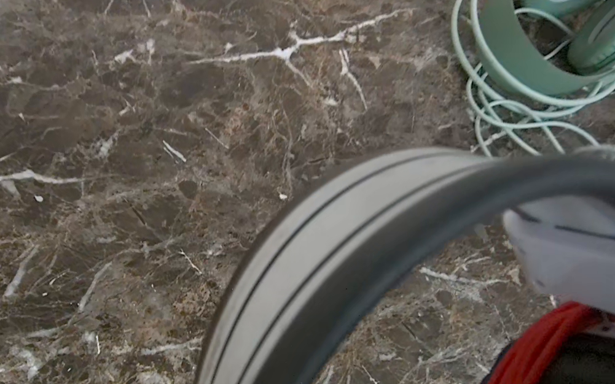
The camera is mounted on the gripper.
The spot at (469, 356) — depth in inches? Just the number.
15.4
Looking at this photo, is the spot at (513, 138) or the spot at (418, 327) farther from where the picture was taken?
spot at (513, 138)
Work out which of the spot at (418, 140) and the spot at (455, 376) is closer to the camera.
spot at (455, 376)
